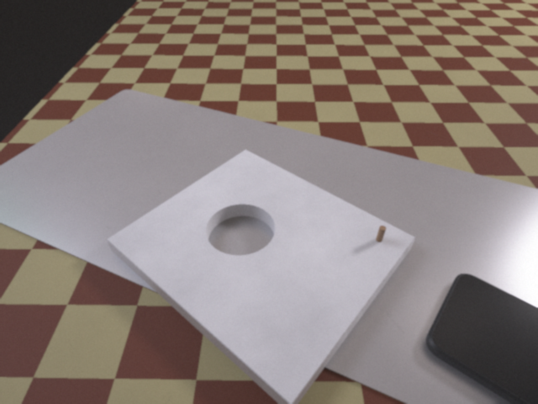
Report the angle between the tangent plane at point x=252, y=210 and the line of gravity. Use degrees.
Around 0°
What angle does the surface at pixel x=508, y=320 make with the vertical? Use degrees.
Around 90°
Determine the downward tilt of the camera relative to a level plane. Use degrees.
Around 43°
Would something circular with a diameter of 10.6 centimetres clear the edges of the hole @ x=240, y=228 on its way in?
No
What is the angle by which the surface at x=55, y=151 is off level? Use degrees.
Around 0°
